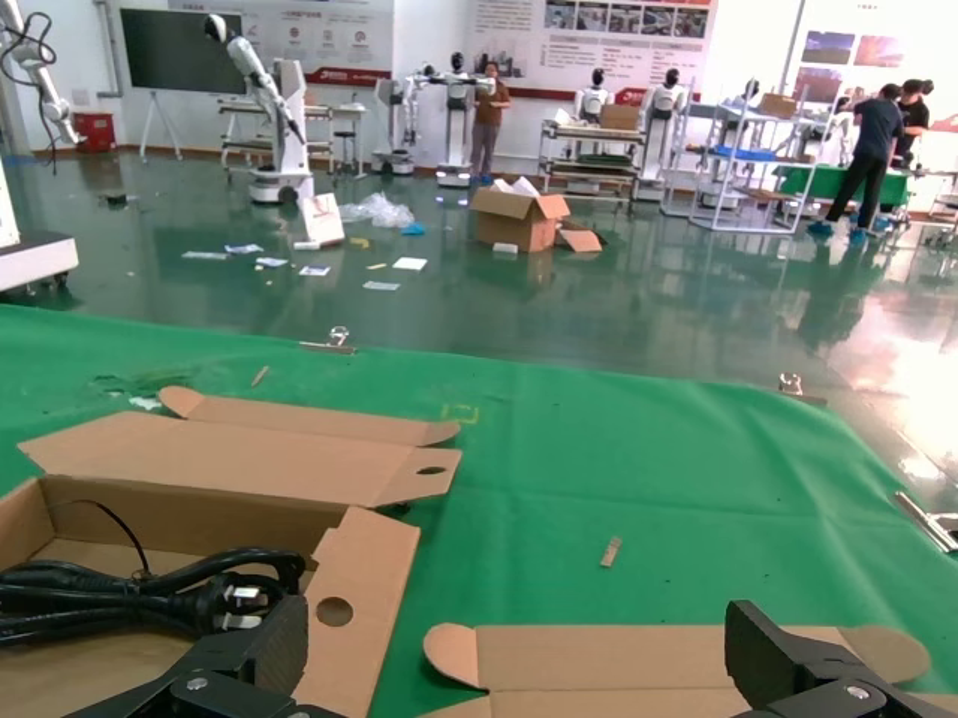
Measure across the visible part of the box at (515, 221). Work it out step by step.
Real size ≈ 56.4 cm
Edges: (476, 217), (555, 225)
Size in the image = √((555 − 476)² + (225 − 217)²) = 79 px
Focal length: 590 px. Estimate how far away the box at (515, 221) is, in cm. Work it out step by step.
Depth = focal length × real size / size in the image = 590 × 56.4 / 79 = 421.2 cm
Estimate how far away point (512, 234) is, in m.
4.055
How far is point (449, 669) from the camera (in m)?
0.331
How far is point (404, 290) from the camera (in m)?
3.255
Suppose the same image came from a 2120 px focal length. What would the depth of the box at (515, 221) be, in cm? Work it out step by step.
Depth = focal length × real size / size in the image = 2120 × 56.4 / 79 = 1513.5 cm
